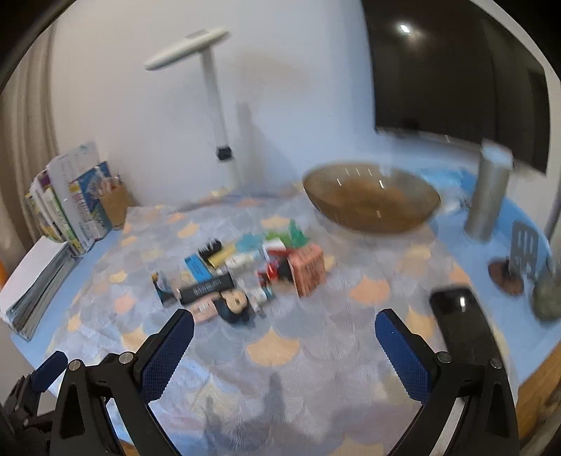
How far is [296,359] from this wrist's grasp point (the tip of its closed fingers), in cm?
10.9

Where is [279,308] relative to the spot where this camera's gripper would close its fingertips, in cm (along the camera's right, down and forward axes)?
(-0.5, 3.9, 13.0)

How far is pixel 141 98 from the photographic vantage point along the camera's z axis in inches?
15.31

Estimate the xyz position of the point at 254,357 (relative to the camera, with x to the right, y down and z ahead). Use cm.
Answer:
(-3.0, 11.8, 20.9)

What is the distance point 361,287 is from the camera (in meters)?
0.266

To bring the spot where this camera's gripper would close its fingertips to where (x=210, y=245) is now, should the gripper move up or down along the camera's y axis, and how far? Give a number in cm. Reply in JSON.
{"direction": "up", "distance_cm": 4.1}

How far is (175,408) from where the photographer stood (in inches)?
6.26

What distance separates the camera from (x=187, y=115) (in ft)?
1.440

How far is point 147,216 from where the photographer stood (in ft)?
1.653

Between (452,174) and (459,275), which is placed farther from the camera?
(452,174)

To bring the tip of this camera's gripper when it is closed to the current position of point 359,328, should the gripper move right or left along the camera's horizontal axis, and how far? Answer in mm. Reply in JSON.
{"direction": "right", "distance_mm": 86}

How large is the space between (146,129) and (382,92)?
0.595 metres

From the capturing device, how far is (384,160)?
515 millimetres

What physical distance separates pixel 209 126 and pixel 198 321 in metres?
0.458

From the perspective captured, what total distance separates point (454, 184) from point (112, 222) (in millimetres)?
988

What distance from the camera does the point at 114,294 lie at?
298mm

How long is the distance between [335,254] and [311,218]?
116 millimetres

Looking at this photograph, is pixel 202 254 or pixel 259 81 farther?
pixel 259 81

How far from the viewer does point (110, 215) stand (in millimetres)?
484

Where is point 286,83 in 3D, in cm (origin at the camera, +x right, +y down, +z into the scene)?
(0.9, -38.6, 40.2)

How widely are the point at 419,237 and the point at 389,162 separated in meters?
0.293

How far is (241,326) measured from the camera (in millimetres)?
243

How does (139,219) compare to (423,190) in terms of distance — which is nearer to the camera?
(423,190)

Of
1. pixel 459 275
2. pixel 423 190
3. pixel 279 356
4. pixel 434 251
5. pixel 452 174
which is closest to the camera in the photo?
pixel 279 356

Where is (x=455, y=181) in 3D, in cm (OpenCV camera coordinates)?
(47.8, -18.1, 43.3)

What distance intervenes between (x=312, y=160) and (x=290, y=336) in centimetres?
44.5

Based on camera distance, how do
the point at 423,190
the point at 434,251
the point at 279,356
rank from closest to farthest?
the point at 279,356 → the point at 434,251 → the point at 423,190
